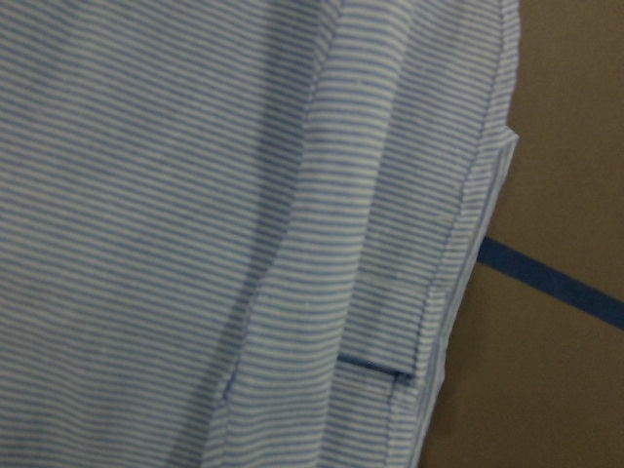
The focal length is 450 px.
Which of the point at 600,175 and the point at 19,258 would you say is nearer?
the point at 19,258

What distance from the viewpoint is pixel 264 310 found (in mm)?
129

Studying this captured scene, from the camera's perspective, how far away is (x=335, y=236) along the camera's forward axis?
12.7 cm

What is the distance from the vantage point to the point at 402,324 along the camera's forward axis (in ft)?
0.49

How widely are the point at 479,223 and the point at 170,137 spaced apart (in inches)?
4.17

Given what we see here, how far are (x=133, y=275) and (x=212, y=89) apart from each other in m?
0.06

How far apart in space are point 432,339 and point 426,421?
0.100 feet

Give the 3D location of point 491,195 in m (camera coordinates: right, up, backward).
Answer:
(0.064, 0.013, -0.160)

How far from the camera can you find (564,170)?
17.1cm

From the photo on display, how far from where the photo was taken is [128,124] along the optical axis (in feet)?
0.43

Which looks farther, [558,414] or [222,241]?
[558,414]

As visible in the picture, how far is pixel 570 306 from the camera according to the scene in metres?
0.17

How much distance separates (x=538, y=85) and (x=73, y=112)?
158 mm

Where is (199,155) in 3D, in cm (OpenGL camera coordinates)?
(-3.4, 2.3, -13.5)

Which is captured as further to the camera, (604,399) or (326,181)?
(604,399)

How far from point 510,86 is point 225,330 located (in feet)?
0.40

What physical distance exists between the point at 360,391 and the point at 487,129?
97mm

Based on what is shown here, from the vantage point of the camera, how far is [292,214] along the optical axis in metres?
0.13

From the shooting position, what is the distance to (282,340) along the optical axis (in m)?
0.13

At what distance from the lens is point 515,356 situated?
0.17 meters

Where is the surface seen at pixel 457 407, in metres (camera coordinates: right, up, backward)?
(0.053, -0.063, -0.164)
